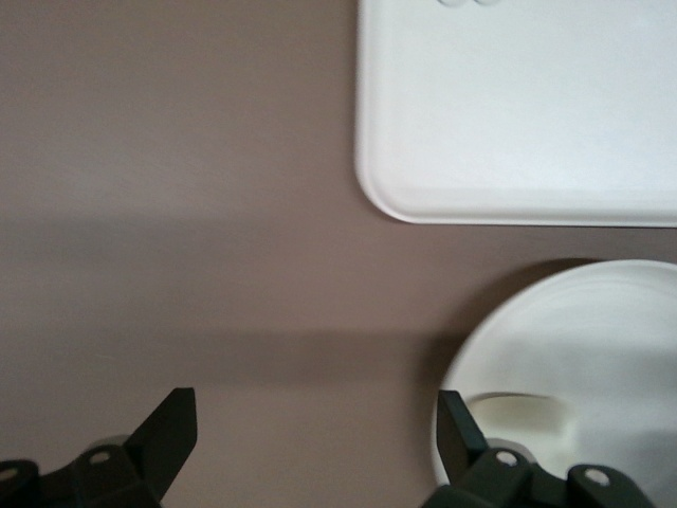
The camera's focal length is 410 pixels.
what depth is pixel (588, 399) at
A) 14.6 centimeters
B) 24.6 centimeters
B
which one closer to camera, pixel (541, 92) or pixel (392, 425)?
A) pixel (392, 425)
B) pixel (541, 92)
B
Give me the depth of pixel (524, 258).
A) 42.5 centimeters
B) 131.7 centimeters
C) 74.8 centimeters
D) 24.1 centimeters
D
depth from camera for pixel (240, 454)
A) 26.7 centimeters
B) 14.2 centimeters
A
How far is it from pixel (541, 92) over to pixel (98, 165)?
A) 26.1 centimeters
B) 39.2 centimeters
A
